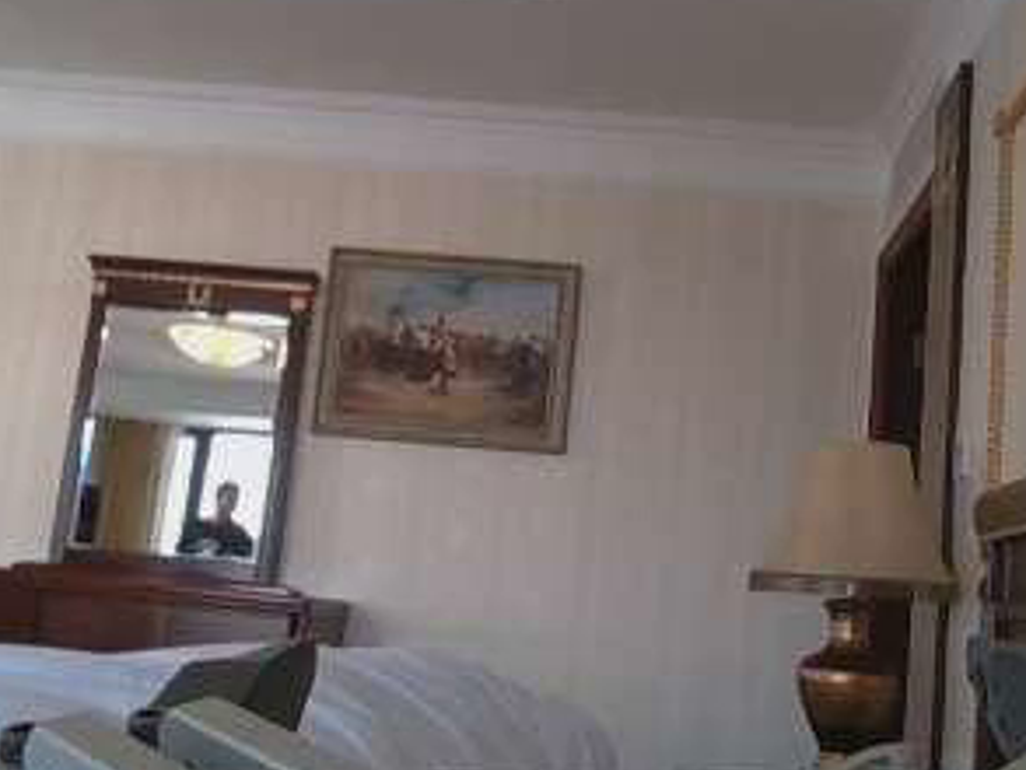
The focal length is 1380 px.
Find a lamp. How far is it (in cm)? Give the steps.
Location: (856, 547)
Opposite edges: (808, 459), (899, 716)
Size in pixels = √((899 − 808)² + (716 − 459)²) = 273 px
Physical size ≈ 55.4 cm
Depth = focal length × physical size / size in pixels = 1380 × 55.4 / 273 = 280.0 cm
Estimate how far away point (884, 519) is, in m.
2.778
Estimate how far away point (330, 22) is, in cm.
387.5
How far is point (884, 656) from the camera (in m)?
3.102
